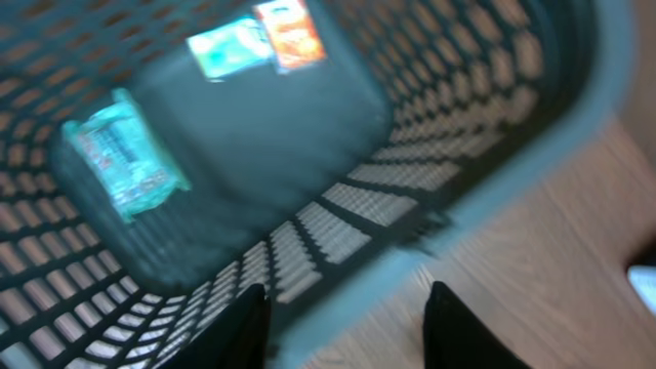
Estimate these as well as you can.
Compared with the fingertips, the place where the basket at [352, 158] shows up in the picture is higher.
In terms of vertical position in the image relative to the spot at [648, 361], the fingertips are further up.
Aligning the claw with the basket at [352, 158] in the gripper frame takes 1.1 inches right and 2.9 inches down.
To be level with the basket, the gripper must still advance 11.9 inches.
